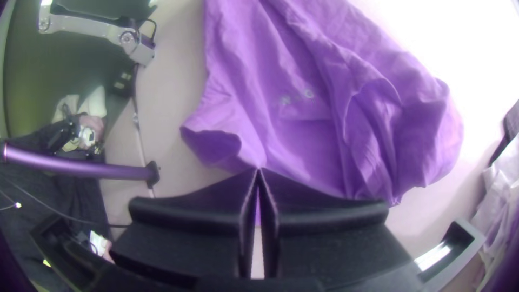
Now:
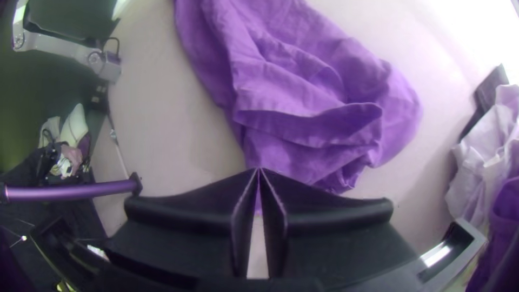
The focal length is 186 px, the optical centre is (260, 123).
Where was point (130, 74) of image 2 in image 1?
[164, 60]
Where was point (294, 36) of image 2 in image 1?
[352, 44]
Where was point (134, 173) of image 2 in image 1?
[152, 162]
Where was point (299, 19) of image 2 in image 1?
[357, 28]
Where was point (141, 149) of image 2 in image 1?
[165, 138]
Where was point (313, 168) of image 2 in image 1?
[368, 178]
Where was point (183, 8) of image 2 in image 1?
[233, 0]
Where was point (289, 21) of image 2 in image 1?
[347, 28]
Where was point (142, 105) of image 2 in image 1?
[174, 92]
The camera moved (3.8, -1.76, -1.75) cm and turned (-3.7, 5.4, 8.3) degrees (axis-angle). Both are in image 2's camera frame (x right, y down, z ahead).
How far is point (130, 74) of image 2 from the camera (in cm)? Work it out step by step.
In image 1: (164, 60)
Lens distortion: too large to triangulate
Estimated depth ≈ 37.7 cm
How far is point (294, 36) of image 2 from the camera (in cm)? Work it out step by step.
In image 1: (352, 44)
Lens distortion: too large to triangulate
Estimated depth ≈ 22.1 cm
